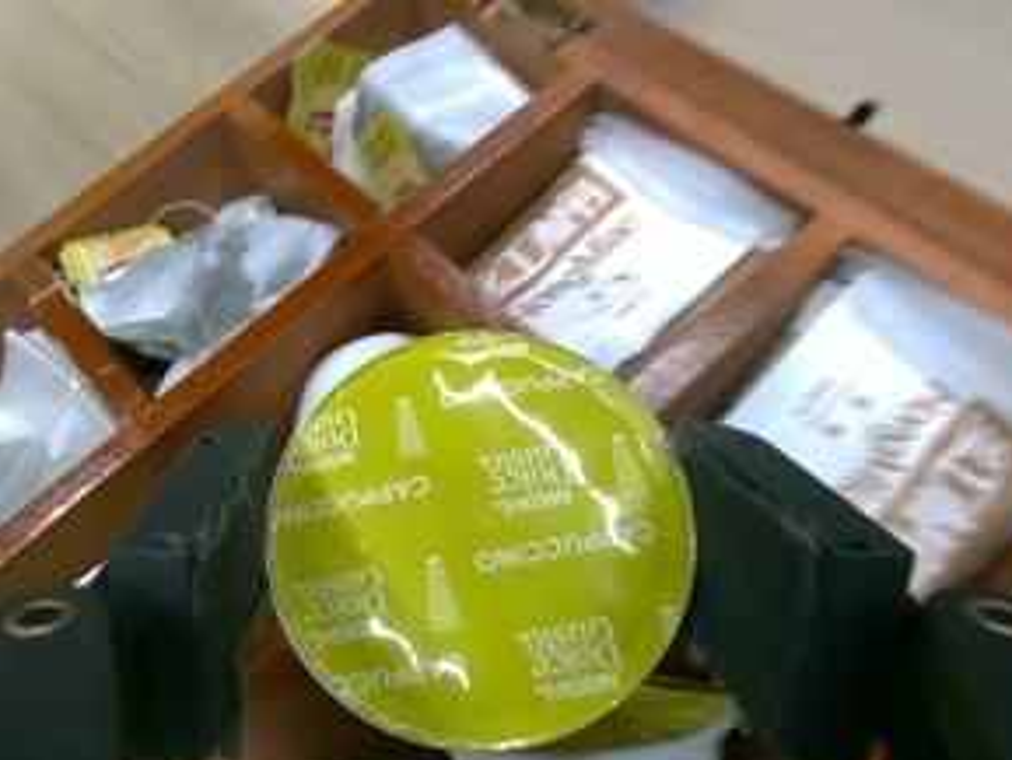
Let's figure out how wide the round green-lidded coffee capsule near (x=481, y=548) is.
1.9 inches or so.
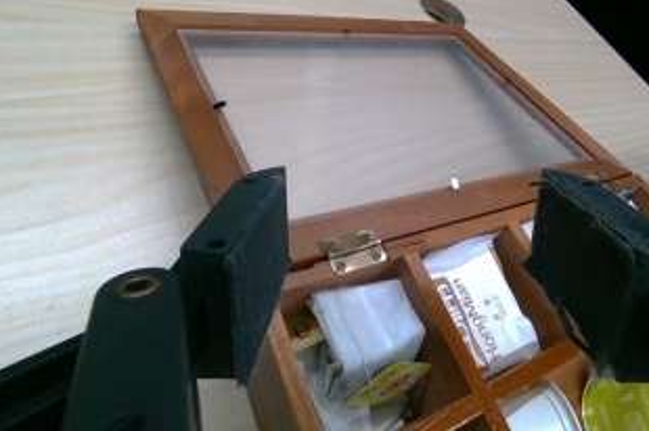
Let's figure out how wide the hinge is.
0.6 inches or so.
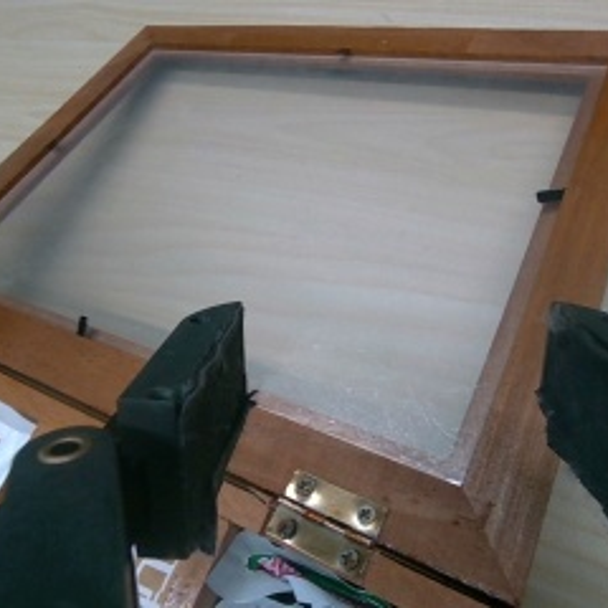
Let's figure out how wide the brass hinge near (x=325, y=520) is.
0.6 inches or so.
